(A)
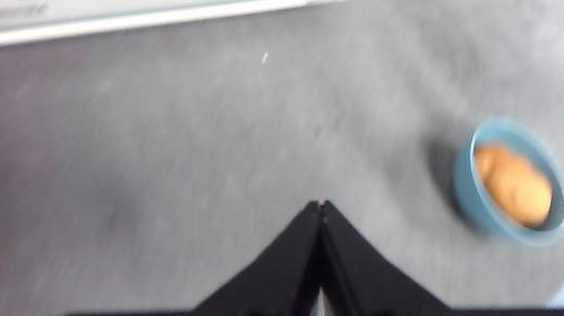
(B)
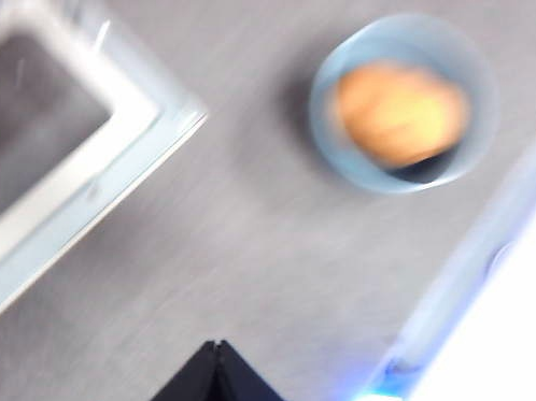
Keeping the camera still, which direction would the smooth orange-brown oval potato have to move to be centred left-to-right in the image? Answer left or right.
Left
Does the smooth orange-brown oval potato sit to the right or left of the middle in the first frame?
Right
